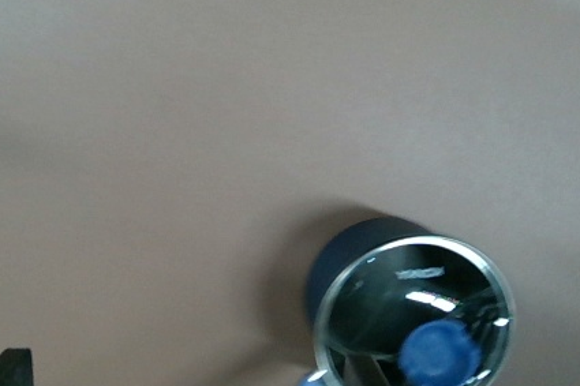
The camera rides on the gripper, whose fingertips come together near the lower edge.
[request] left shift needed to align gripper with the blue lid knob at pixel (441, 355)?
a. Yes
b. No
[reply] b
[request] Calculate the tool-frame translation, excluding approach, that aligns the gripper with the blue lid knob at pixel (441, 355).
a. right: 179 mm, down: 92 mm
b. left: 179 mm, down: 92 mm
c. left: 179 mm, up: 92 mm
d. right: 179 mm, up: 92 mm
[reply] a
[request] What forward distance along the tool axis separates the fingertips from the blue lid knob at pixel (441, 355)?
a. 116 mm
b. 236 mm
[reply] b
